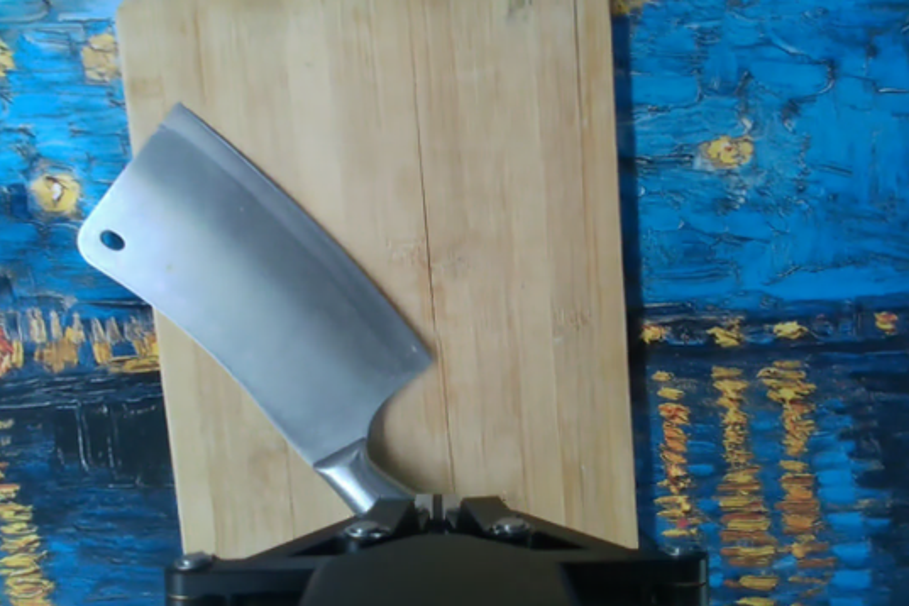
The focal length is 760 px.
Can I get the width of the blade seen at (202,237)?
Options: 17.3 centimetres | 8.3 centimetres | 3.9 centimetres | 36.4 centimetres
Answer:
8.3 centimetres
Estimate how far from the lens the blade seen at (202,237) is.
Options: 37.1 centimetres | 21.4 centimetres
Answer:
37.1 centimetres
